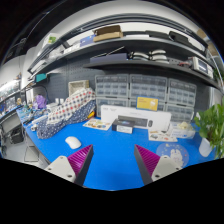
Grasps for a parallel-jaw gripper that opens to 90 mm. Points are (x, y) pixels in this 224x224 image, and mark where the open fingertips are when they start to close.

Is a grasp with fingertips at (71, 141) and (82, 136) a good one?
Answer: No

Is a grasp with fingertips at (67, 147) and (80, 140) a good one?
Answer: Yes

